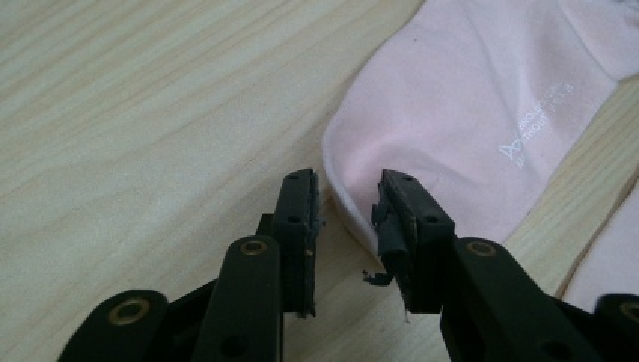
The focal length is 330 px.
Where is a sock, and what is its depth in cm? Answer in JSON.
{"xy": [478, 94], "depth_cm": 12.9}
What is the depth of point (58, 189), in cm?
11.1
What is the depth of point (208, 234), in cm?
11.1
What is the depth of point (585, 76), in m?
0.136
